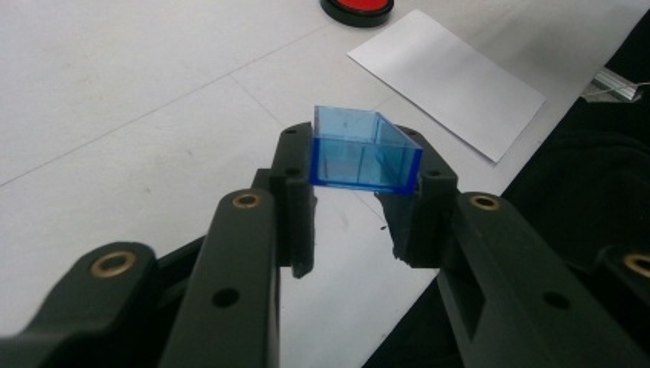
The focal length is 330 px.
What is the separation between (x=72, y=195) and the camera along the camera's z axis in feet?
0.600

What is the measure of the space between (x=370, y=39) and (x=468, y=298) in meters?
0.264

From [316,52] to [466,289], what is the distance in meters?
0.239

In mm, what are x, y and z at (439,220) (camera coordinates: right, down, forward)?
(31, 10, 91)

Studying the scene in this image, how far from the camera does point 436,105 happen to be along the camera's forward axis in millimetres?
264

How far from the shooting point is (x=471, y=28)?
0.325 m

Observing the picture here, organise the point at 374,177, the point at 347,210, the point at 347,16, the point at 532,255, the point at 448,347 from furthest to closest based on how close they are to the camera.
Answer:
the point at 347,16, the point at 448,347, the point at 347,210, the point at 374,177, the point at 532,255

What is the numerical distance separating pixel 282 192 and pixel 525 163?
230mm

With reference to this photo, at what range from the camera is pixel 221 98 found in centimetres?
23.4

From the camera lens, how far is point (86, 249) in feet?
0.559

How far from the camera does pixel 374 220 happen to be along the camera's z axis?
8.11 inches

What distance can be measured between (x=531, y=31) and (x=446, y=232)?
35.5 centimetres

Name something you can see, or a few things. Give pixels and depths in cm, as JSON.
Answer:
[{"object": "blue cap", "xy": [365, 151], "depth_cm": 9.3}, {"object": "paper", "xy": [448, 82], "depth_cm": 27.9}]

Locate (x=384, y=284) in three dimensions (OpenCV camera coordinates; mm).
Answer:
(33, 56, 187)

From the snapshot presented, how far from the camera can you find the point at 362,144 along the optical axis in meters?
0.092

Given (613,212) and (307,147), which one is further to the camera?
(613,212)

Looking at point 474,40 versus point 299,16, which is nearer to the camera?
point 299,16

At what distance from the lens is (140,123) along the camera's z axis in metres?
0.213
